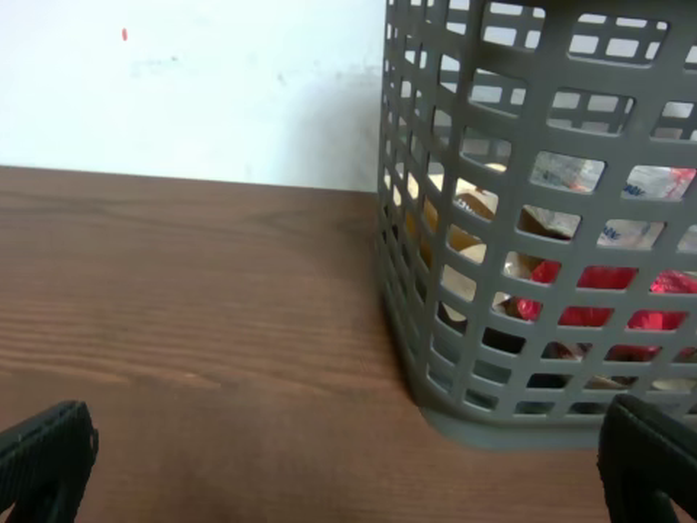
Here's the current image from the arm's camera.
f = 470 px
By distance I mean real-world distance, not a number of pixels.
distance the spot at (434, 289) to the spot at (215, 403): 16 centimetres
sensor-to-white wall at pixel (140, 87) distance: 54 centimetres
the spot at (584, 208) depth value: 18 centimetres
the spot at (282, 228) or the spot at (434, 289) farther away: The spot at (282, 228)
depth order the spot at (513, 23) vs the spot at (215, 403) - farther: The spot at (513, 23)
